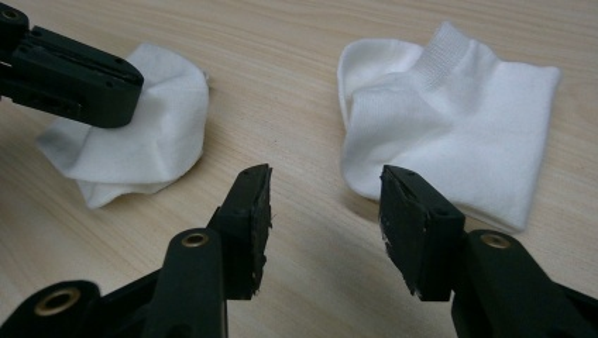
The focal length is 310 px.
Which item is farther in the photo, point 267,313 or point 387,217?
point 267,313

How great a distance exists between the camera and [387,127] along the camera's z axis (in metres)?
0.12

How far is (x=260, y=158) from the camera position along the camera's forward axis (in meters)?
0.15

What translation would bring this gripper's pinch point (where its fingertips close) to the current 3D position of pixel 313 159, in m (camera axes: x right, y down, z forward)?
(-0.001, -0.011, 0.037)

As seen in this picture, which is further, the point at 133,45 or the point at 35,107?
the point at 133,45

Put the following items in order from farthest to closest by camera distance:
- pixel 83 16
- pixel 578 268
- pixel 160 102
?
1. pixel 83 16
2. pixel 160 102
3. pixel 578 268

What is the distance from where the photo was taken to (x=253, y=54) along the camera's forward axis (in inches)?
7.62

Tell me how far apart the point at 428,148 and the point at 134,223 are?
138 millimetres

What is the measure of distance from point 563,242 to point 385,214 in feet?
0.27

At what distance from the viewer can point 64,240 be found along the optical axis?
0.475 feet

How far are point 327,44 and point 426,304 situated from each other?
151 millimetres

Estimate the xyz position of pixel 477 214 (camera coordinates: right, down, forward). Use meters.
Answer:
(0.069, 0.018, 0.117)

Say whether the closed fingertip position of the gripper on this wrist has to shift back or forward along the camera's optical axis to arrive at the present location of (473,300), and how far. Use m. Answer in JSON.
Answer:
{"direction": "back", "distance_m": 0.051}

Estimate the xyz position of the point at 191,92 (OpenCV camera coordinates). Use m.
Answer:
(-0.050, -0.036, 0.143)

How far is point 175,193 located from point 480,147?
0.458 ft

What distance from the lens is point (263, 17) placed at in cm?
21.1

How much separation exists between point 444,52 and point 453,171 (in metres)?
0.06

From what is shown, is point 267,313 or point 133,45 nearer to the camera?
point 267,313

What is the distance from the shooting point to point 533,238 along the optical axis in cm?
11.8

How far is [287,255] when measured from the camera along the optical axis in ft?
0.42

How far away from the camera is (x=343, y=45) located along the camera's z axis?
0.19 m

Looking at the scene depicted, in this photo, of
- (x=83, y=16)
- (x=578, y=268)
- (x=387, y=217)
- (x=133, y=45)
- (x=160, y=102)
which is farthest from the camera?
(x=83, y=16)

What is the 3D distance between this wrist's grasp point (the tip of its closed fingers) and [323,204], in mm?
26

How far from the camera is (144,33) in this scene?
22.0 centimetres

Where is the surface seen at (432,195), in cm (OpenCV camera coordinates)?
(3.3, 0.7, 7.6)

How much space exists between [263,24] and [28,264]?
0.610ft

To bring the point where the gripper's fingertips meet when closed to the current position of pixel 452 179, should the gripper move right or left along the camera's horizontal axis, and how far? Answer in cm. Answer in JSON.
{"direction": "right", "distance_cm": 5.0}
